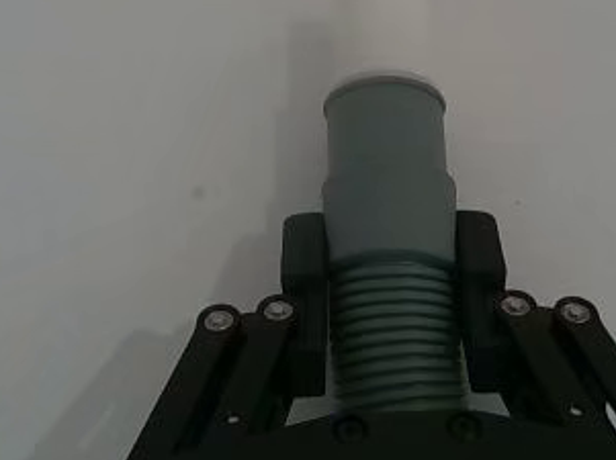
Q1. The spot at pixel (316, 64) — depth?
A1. about 0.205 m

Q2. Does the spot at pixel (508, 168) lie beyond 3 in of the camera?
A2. yes

